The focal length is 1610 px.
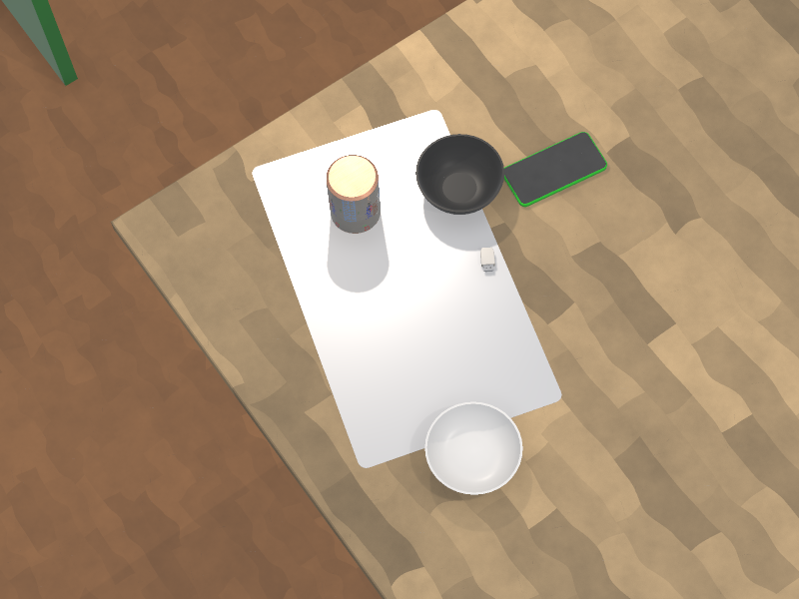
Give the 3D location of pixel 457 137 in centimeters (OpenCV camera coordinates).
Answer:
(8.5, -23.7, 234.8)

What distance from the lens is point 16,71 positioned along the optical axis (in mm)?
3519

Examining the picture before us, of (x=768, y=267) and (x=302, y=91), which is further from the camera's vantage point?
(x=302, y=91)

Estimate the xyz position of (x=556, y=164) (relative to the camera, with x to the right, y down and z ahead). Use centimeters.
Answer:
(23.2, -20.0, 237.0)

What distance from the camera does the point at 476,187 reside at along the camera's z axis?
7.750ft

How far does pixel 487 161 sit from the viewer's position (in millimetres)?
2355

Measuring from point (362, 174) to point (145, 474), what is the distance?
1.112 metres

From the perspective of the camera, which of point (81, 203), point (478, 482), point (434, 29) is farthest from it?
point (81, 203)

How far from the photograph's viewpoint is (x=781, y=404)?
2218mm

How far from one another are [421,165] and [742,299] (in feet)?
1.634

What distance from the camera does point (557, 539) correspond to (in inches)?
84.52

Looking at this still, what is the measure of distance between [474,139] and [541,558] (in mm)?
620

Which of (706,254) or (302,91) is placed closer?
(706,254)

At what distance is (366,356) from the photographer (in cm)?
226.0

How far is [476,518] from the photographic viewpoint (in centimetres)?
216.1

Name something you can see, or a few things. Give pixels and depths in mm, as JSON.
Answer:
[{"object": "bowl", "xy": [459, 174], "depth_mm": 2372}]

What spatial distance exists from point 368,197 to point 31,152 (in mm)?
1411

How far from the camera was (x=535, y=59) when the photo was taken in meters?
2.455
